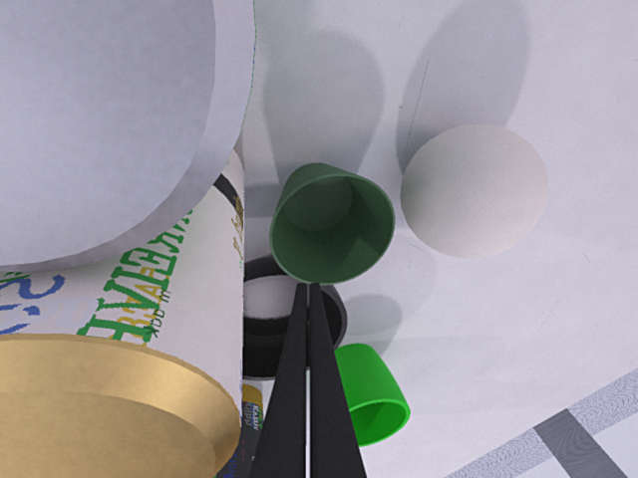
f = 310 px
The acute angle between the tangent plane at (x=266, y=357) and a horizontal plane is 77°.
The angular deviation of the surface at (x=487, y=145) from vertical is 27°.
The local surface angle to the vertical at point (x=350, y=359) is 10°.
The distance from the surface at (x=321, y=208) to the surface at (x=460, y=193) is 7.3 cm.
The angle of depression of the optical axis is 56°.
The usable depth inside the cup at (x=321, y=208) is 3.8 cm.
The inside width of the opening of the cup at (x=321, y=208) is 5.6 cm.
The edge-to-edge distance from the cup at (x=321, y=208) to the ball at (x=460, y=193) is 1.3 cm.
